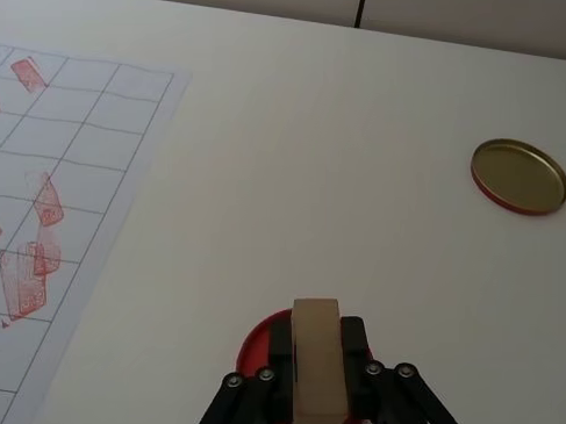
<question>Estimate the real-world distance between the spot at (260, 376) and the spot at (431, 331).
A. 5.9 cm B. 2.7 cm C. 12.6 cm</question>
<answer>C.</answer>
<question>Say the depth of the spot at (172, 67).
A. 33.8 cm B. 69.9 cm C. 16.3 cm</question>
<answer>A.</answer>
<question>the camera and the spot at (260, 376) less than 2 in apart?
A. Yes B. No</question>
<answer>B.</answer>
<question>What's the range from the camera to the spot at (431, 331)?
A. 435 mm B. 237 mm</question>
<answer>B.</answer>
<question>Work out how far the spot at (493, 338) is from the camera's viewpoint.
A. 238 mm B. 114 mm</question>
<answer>A.</answer>
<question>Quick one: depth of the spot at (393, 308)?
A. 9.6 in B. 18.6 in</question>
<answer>A.</answer>
